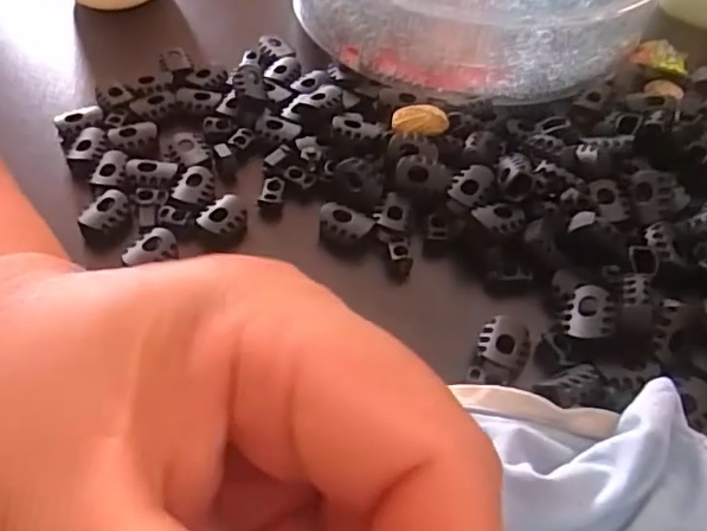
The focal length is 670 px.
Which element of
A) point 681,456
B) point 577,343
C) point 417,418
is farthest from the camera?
point 577,343

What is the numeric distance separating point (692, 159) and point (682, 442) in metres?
0.13

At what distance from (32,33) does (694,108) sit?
0.43 meters

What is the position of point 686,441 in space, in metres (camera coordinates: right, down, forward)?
(0.099, 0.052, 0.213)

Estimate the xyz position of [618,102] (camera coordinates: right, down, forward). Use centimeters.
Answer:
(12.3, -7.7, 31.9)

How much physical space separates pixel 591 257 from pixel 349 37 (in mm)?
152

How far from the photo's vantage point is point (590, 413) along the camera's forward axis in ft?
0.72

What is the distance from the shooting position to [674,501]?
0.20m

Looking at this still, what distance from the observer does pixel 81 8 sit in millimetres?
360

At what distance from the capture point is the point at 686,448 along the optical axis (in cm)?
21.2

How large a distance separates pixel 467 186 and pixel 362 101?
0.08m

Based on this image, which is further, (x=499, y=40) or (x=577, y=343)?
(x=499, y=40)

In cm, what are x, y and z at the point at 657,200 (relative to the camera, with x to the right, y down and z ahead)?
(11.8, -2.6, 27.0)

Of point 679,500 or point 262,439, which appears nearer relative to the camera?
point 262,439

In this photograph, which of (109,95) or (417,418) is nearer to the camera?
(417,418)

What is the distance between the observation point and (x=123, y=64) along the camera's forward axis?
0.32m

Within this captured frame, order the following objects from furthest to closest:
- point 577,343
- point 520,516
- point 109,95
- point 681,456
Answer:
1. point 109,95
2. point 577,343
3. point 681,456
4. point 520,516

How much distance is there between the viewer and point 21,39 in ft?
1.51

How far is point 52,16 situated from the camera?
18.08 inches

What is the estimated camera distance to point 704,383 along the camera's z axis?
23.2 cm

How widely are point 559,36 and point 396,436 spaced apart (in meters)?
0.29

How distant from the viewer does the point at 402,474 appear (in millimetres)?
90
